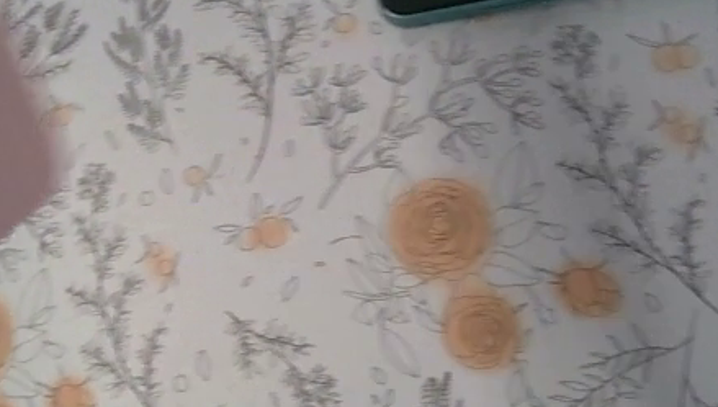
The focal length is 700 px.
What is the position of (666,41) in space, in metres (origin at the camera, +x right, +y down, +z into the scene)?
(0.113, -0.060, 0.276)

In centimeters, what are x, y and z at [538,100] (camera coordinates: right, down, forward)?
(6.7, -3.9, 27.7)

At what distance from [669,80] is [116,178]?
22.1 centimetres

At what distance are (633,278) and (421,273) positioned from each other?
0.073m

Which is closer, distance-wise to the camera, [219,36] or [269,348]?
[269,348]

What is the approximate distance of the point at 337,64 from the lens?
29.4 cm

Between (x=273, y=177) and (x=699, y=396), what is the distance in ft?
0.556

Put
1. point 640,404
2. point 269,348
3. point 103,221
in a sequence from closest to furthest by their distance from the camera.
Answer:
point 640,404, point 269,348, point 103,221

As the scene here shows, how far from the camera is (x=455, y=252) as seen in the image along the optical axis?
26.7 cm

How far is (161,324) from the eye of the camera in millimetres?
275

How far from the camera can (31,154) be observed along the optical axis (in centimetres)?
12.7

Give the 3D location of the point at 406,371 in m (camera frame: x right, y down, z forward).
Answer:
(0.016, 0.061, 0.258)

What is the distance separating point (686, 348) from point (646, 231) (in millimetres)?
42

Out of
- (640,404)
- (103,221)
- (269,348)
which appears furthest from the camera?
(103,221)

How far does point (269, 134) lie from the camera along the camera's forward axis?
0.290m

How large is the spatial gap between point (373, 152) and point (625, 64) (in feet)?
0.324

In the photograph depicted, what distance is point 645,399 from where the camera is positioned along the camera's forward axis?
245 millimetres

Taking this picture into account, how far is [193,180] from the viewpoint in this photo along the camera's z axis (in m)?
0.290

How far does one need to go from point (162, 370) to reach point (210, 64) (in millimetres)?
132

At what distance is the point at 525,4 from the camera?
28.8cm

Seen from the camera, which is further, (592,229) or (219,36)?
(219,36)

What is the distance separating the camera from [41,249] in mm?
291

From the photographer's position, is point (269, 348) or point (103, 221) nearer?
point (269, 348)
